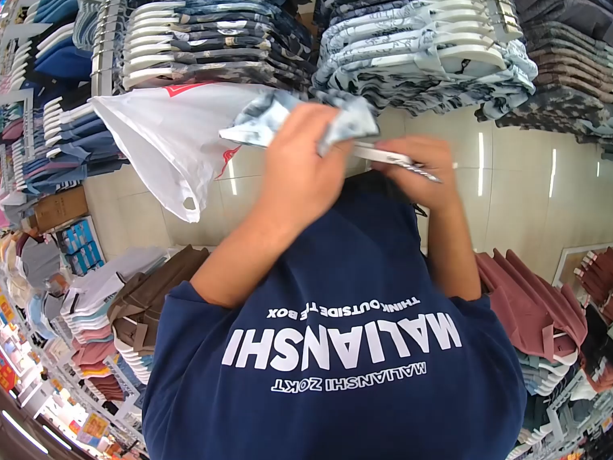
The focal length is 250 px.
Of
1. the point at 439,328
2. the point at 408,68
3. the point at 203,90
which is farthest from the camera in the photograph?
the point at 203,90

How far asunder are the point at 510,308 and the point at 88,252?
11.404ft

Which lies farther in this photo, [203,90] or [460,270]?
[203,90]

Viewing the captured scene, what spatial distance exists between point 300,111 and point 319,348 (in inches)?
8.36

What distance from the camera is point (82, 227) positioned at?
2010mm

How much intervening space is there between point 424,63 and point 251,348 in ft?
1.410

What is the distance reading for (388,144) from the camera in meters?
0.265

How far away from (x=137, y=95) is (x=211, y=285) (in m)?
0.309

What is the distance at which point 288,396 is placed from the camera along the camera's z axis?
159mm

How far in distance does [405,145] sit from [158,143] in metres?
0.355

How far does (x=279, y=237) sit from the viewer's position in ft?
0.834

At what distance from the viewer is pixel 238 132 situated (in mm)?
324

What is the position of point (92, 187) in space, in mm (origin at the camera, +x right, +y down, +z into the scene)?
(-2279, -453, 1884)

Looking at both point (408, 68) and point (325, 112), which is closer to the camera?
point (325, 112)

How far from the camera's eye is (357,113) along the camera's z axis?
0.204 meters

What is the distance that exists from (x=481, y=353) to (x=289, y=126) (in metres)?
0.302

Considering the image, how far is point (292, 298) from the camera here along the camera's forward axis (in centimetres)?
25.3

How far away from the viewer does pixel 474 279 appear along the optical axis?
33.0cm

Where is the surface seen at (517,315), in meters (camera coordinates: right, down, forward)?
(0.792, 0.319, 0.635)

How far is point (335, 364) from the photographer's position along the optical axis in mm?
184

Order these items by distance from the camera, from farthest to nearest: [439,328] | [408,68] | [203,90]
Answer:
1. [203,90]
2. [408,68]
3. [439,328]

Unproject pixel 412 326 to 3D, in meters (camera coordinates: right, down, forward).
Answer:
(0.100, 0.091, 0.208)
